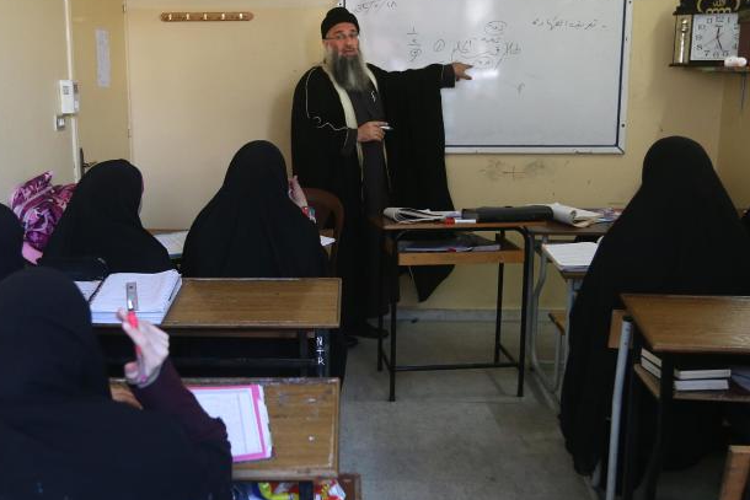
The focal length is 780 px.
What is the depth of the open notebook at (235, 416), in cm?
155.2
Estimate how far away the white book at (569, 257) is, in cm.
297.5
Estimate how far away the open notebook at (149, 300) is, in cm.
229.1
